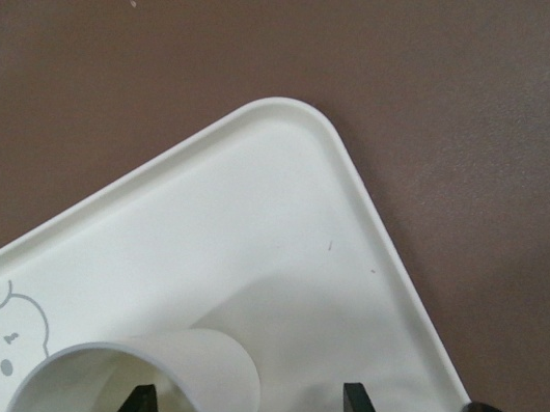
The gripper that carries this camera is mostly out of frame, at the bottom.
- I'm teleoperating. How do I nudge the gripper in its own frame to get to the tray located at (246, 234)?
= left by 0.3 cm, up by 6.4 cm, forward by 4.1 cm
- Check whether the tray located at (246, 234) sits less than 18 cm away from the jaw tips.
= yes
